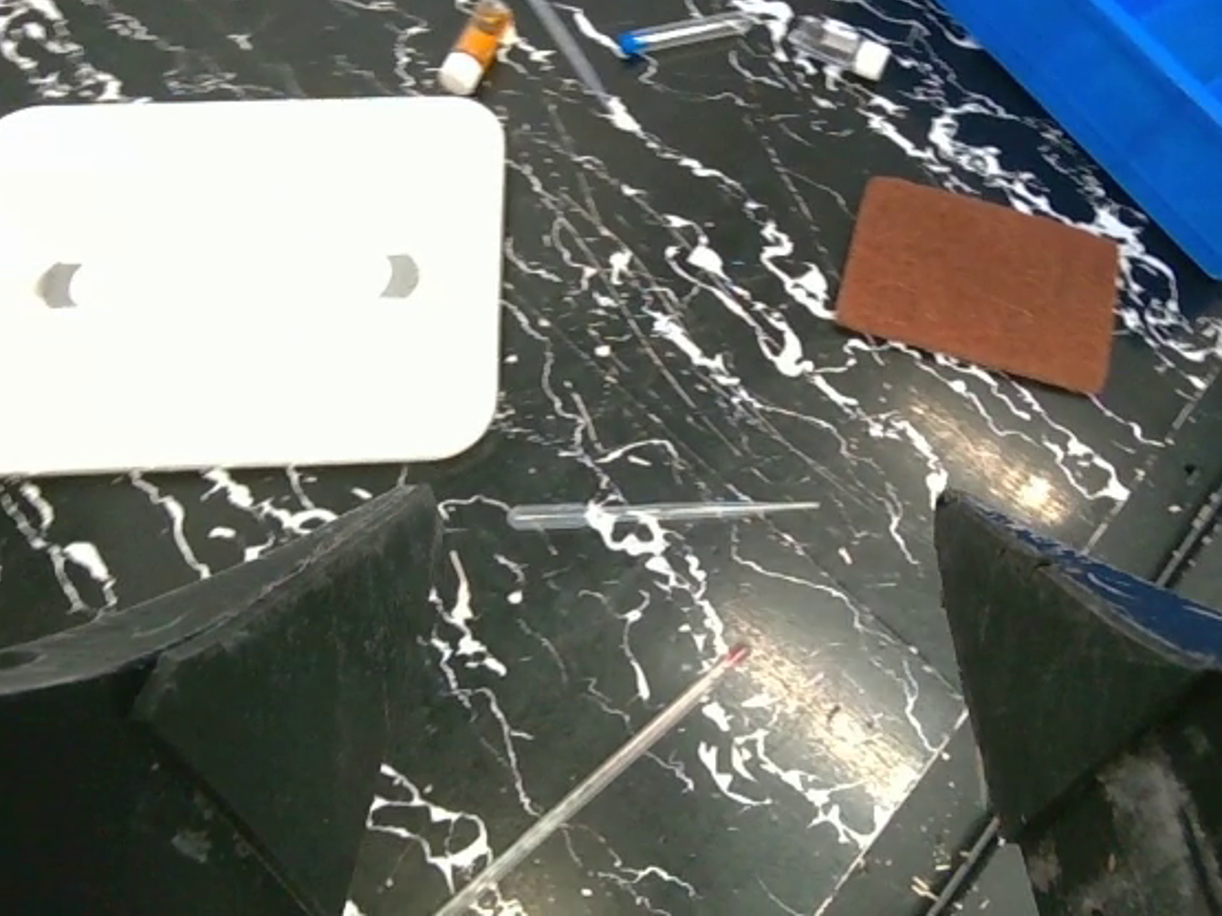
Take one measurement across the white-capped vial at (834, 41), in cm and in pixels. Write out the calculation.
Physical size ≈ 6.3 cm
Endpoints: (797, 26), (886, 64)
Size in the image = √((886 − 797)² + (64 − 26)²) = 97 px
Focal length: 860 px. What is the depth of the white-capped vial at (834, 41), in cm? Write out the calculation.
Distance = focal length × physical size / size in the image = 860 × 6.3 / 97 = 55.9 cm
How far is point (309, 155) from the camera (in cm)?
49.2
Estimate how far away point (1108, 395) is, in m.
0.467
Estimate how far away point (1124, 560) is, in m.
0.437
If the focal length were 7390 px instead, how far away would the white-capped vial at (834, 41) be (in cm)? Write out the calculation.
Distance = focal length × physical size / size in the image = 7390 × 6.3 / 97 = 480.0 cm
